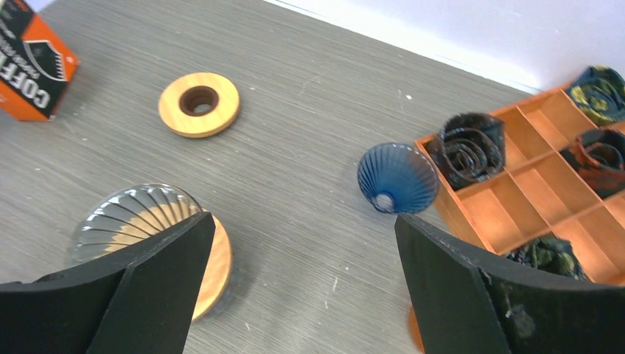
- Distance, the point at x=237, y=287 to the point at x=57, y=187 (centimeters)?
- Roughly 29.7 centimeters.
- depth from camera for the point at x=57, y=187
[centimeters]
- Looks like 44.3 centimeters.
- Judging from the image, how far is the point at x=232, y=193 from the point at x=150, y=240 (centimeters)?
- Straight line: 34.5 centimeters.
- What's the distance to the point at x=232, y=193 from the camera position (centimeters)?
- It's 44.5 centimeters away.
